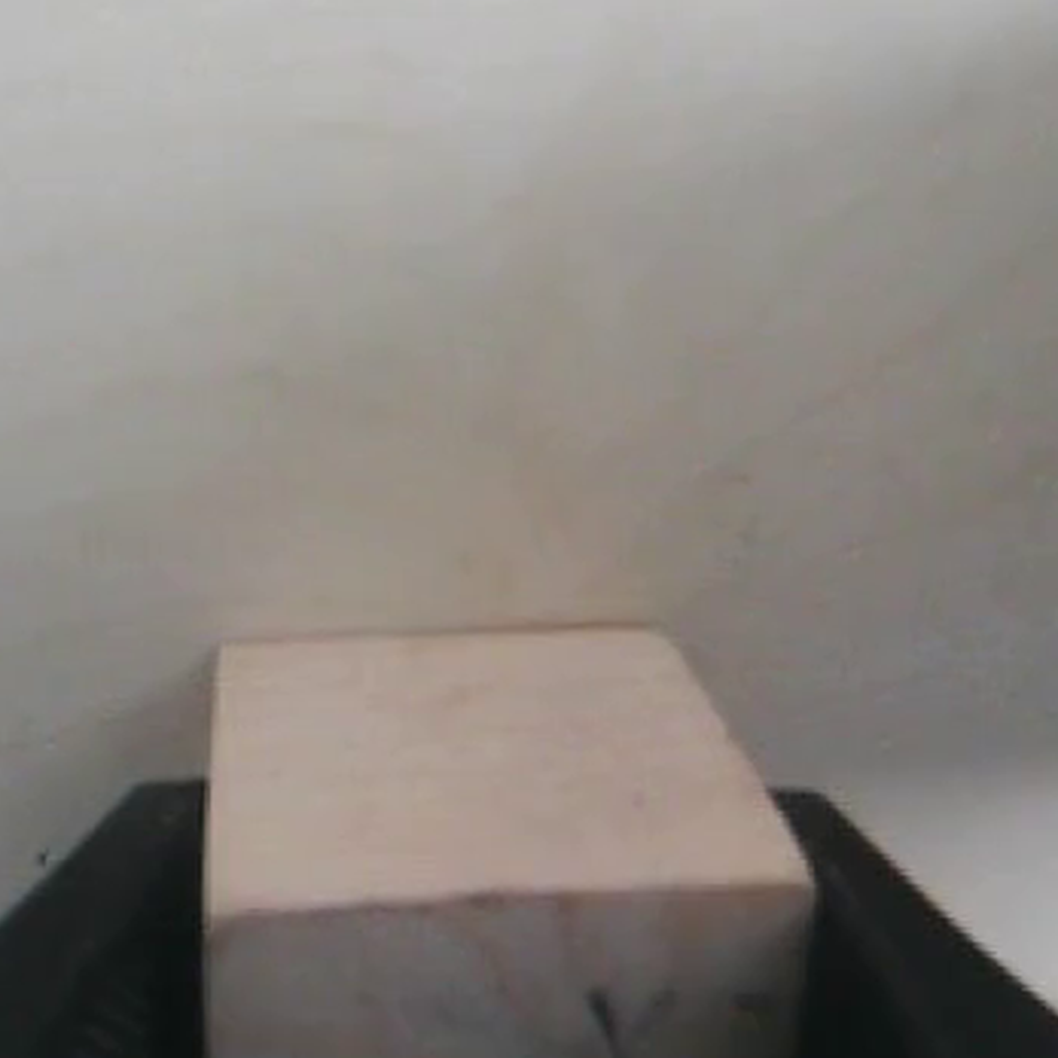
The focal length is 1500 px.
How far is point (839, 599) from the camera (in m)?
0.137
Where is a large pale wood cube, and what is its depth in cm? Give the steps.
Location: (507, 879)
Edges: (208, 965), (803, 965)
Size in the image = 803 − 208 = 595 px
Actual size ≈ 3.9 cm
Distance from the camera = focal length × actual size ÷ size in the image = 1500 × 3.9 ÷ 595 = 9.8 cm
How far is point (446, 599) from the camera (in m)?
0.131
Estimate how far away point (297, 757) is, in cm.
11.2
